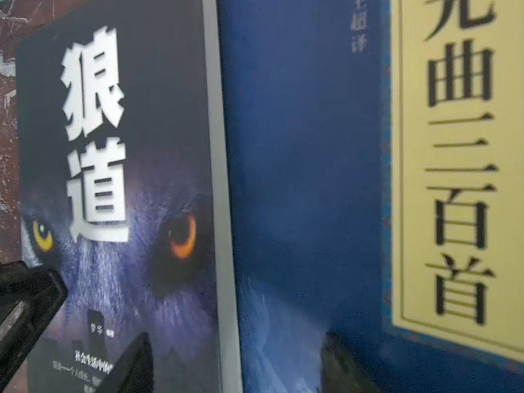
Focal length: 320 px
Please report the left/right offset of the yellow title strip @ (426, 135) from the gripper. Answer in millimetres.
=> 46 millimetres to the right
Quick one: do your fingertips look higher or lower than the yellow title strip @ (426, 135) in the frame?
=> lower
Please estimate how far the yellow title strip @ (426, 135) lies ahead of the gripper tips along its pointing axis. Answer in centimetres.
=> 1.0 centimetres
